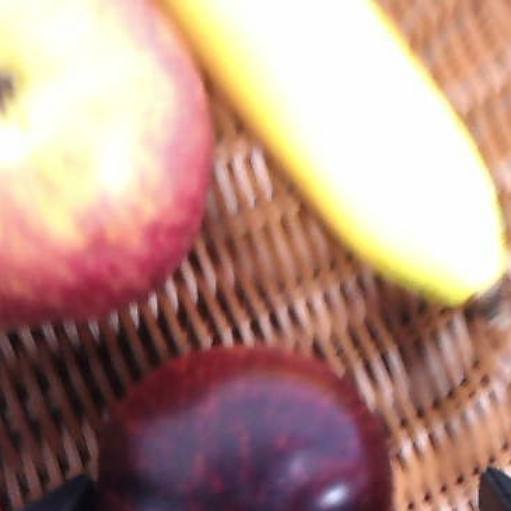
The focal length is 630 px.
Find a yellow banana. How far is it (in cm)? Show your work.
Position in the image: (324, 77)
Opposite edges: (288, 172), (423, 69)
Apparent size = sqrt((423 - 288)^2 + (172 - 69)^2) = 170 px
Real size ≈ 3.7 cm
Depth = focal length * real size / apparent size = 630 * 3.7 / 170 = 13.7 cm
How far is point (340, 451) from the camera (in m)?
0.106
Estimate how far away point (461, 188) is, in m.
0.136
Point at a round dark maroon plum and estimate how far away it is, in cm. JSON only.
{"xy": [242, 500], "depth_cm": 10.1}
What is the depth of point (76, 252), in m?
0.106
